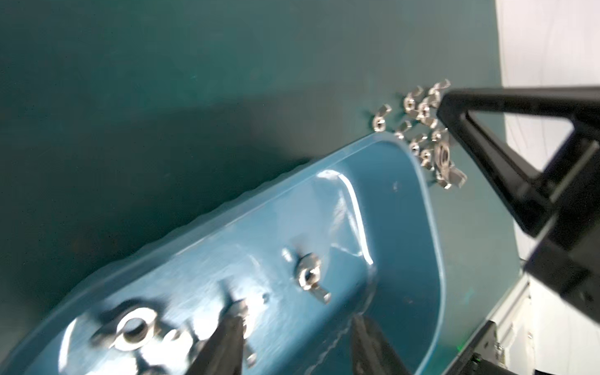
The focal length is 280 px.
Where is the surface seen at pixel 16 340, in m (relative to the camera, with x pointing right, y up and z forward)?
(-0.124, -0.062, 0.123)

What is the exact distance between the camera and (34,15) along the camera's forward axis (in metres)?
0.12

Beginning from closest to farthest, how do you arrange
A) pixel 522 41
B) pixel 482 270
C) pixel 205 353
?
1. pixel 205 353
2. pixel 482 270
3. pixel 522 41

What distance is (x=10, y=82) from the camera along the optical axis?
11.9 centimetres

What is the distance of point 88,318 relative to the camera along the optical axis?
0.14 metres

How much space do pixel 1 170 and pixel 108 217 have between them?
44mm

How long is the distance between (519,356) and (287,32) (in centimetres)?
65.5

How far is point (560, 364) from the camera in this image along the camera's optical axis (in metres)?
0.56

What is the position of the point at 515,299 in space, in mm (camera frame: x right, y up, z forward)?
(395, -192, 515)

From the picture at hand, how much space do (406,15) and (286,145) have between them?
219 mm

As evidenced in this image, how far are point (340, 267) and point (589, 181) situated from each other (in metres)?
0.17

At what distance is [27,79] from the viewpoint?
123 millimetres

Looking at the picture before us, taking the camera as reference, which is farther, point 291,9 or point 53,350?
point 291,9

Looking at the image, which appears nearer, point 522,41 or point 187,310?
point 187,310

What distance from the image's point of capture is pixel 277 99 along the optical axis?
20.2cm

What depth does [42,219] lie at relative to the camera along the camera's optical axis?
0.417 ft

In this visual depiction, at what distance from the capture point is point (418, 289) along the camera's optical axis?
235 mm
